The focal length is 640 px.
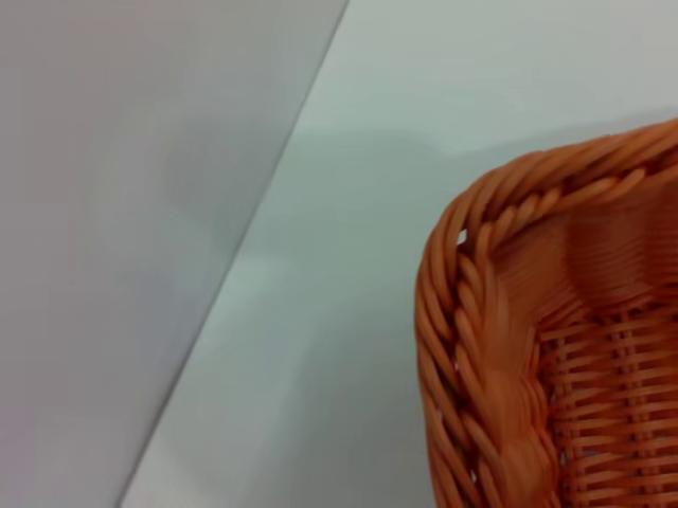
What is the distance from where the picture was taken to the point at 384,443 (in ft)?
0.89

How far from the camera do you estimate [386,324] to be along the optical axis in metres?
0.27

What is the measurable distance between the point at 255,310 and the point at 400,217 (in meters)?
0.08

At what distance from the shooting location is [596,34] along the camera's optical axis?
0.871 ft

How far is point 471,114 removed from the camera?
276mm

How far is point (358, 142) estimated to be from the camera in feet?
0.94

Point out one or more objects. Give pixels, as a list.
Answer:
- basket [466,316]

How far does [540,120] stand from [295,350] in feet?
0.47

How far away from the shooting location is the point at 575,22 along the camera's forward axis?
269 millimetres

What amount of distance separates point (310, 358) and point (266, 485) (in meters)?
0.06

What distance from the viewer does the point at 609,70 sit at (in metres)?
0.26

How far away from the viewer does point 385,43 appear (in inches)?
11.49

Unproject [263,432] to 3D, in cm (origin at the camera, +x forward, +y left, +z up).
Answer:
(28.4, 3.0, -7.7)

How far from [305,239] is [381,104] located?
0.228 ft

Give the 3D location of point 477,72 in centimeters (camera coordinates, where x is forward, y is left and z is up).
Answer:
(27.8, -6.2, 7.9)
